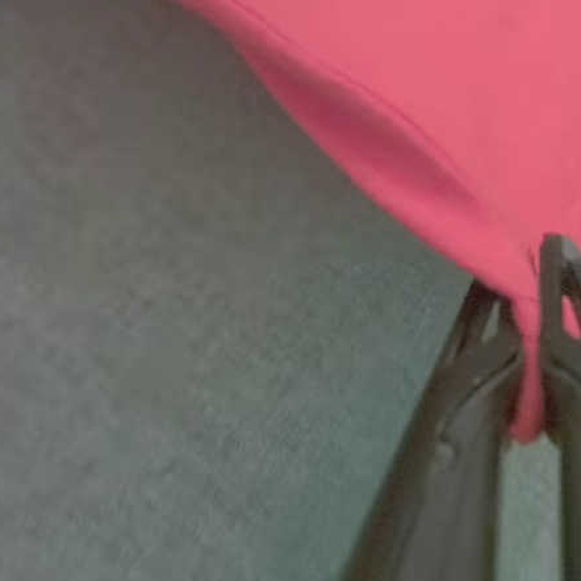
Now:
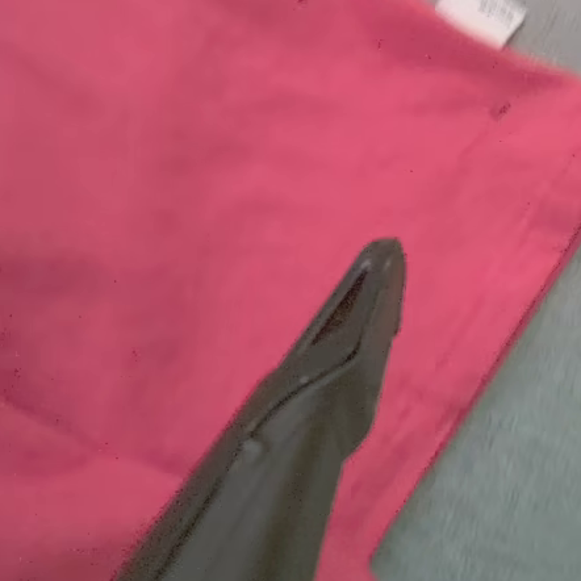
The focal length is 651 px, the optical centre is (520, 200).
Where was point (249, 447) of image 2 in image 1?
on the gripper
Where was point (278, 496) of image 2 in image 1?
on the gripper
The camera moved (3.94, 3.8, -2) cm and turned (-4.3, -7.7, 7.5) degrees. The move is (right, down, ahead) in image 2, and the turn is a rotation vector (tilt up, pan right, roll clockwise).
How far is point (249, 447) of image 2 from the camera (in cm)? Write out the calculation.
In image 1: it moves with the camera, so can't triangulate
Depth ≈ 7.1 cm
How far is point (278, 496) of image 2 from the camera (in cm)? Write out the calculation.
In image 1: it moves with the camera, so can't triangulate
Depth ≈ 6.7 cm
